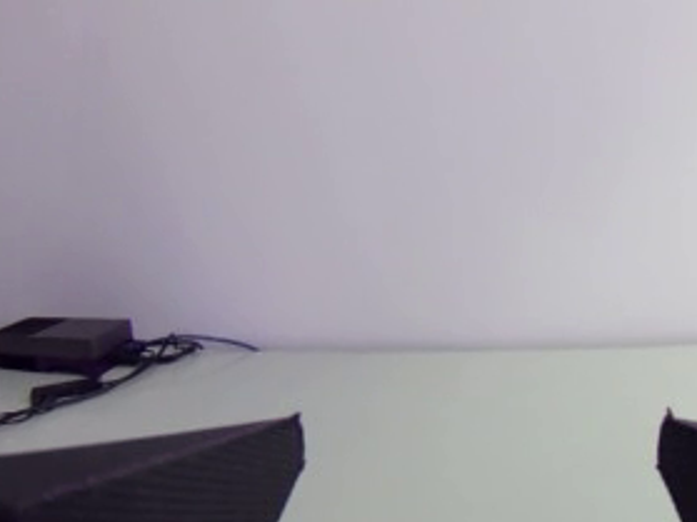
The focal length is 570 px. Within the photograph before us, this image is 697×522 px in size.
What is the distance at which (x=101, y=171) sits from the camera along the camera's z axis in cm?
85.3

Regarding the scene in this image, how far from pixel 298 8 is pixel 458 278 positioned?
44.3 centimetres

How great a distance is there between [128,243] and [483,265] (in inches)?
21.72

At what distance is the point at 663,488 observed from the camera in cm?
37.4

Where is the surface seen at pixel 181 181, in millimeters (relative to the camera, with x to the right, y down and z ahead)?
(-256, -119, 828)

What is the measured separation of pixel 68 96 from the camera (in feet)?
2.762

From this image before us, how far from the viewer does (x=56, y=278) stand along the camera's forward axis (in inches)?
35.86

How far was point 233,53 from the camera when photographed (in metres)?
0.775

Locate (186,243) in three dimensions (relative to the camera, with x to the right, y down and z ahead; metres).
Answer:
(-0.250, -0.028, 0.846)

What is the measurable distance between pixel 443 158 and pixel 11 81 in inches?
30.79

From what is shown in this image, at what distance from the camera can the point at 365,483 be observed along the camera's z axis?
44.7 centimetres

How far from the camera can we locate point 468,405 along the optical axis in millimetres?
588

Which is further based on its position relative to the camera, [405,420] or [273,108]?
[273,108]

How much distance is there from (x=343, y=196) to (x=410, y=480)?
17.17 inches

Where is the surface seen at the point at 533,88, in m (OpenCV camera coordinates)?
(0.237, -0.232, 0.702)

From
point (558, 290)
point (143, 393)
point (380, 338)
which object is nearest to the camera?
point (143, 393)

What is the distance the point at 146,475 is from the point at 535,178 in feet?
2.383

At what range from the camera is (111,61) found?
2.678 feet

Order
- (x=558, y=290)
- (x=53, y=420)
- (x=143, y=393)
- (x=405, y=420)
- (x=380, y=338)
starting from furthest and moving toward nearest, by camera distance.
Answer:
(x=380, y=338)
(x=558, y=290)
(x=143, y=393)
(x=53, y=420)
(x=405, y=420)

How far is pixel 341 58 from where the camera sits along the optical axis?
0.747 meters

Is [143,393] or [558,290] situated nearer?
[143,393]

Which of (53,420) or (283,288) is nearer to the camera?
(53,420)

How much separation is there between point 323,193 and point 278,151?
0.089 metres
